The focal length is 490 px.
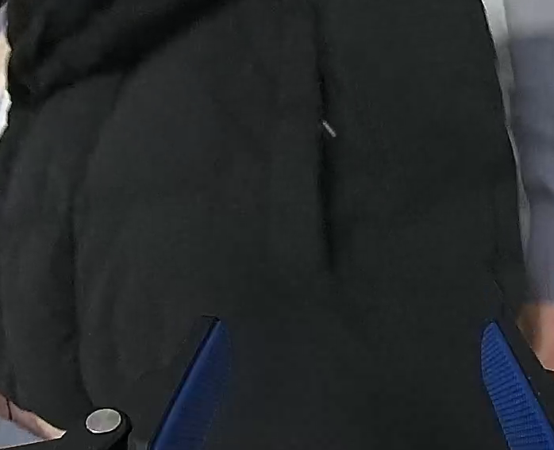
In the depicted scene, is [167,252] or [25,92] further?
[25,92]

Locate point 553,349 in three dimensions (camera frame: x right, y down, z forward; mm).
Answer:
(123, 58, 190)

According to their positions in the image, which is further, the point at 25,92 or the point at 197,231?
the point at 25,92

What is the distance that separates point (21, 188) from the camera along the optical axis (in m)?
0.38

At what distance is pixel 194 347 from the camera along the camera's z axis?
103 millimetres

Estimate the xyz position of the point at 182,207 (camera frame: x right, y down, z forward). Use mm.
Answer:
(-48, -9, 246)

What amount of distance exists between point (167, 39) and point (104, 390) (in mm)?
234

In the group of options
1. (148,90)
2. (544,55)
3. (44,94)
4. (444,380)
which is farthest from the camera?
(44,94)

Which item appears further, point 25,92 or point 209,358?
point 25,92

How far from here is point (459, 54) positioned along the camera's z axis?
194 millimetres

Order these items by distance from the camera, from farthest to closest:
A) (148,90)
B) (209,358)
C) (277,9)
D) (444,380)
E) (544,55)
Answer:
(148,90), (277,9), (544,55), (444,380), (209,358)

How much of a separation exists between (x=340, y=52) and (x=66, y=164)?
0.754 feet

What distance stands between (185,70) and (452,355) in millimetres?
218

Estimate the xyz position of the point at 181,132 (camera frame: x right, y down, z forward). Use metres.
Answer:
(-0.053, -0.050, 0.262)

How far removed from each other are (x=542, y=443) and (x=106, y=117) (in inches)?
13.08

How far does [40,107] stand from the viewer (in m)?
0.43

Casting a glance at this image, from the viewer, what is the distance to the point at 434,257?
0.593ft

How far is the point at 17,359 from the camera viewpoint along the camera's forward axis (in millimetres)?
356

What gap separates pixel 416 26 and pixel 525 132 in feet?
0.26

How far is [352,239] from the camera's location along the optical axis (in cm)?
19.6

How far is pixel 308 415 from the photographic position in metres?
0.18

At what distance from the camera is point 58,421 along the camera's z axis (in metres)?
0.33

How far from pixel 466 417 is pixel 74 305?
10.04 inches
